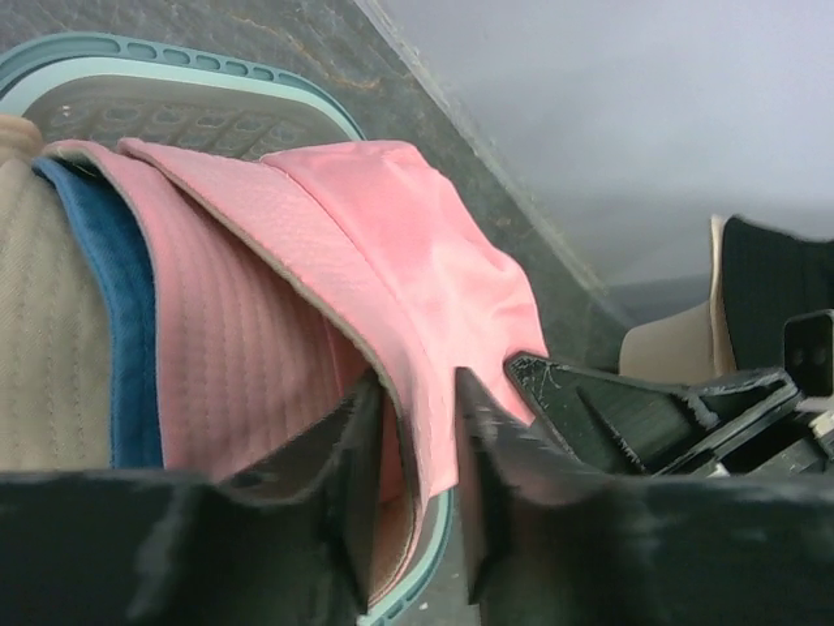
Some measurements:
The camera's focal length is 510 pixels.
- the beige fabric hat near 684,348 axial distance ahead of gripper: 6.0 inches
- the beige fabric hat near 684,348 side relative to gripper (left/right): Right
